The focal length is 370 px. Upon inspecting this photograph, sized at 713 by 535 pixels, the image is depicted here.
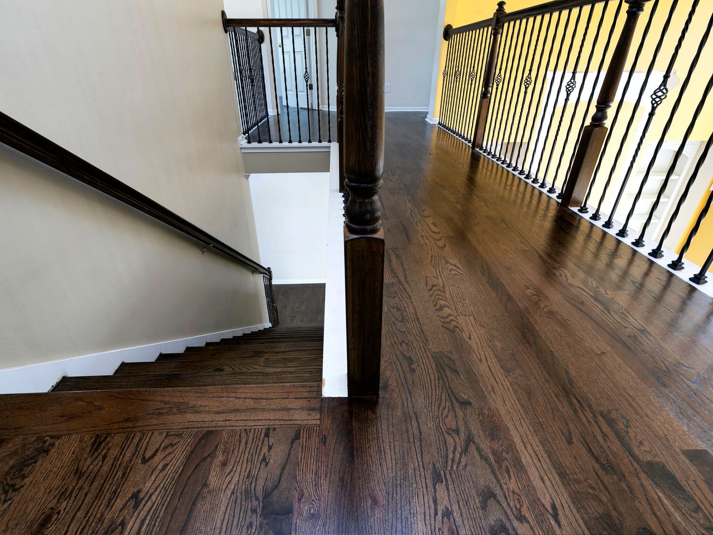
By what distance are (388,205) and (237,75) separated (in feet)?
8.26

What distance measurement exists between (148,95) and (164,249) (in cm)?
81

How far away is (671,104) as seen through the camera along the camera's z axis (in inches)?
213

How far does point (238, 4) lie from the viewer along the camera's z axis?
4.46 metres

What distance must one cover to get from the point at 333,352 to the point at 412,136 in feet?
11.3

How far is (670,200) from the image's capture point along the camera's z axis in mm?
6682

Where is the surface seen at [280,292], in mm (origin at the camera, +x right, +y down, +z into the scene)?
(-1243, 410, 5982)

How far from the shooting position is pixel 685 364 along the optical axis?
3.55ft

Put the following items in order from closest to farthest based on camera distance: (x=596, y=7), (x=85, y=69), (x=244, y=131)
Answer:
(x=85, y=69) < (x=244, y=131) < (x=596, y=7)

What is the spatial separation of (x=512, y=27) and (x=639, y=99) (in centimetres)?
152

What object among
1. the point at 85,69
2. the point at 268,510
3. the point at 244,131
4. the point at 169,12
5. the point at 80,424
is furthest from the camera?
the point at 244,131

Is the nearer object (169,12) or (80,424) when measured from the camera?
(80,424)

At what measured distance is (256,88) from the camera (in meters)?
4.35

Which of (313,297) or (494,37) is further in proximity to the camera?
(313,297)

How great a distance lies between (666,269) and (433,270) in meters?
0.94

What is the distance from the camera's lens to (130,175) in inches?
67.5

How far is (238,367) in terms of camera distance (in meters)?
1.69

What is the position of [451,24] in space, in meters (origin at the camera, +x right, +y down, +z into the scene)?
(1.08, -2.78, 4.21)

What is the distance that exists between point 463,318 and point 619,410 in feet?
1.60

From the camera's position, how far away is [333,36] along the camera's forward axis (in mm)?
5523

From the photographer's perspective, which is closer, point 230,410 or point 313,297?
point 230,410

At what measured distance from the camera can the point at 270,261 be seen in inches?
238

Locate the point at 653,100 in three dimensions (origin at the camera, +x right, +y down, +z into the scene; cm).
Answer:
(125, -70, 156)
